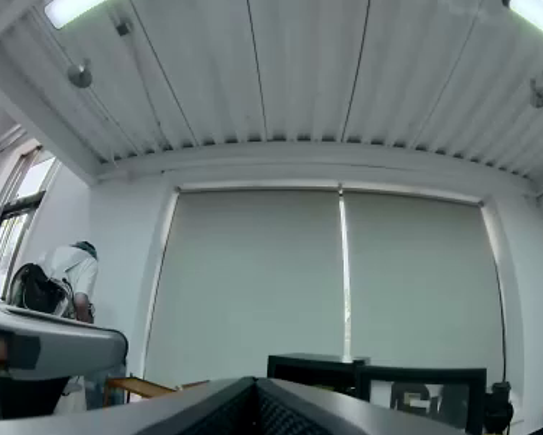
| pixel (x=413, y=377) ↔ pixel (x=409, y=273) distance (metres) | 1.52 |
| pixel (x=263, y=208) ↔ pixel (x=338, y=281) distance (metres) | 0.98 |
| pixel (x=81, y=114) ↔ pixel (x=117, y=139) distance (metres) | 0.47 |
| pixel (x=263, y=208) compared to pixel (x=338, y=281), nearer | pixel (x=338, y=281) |
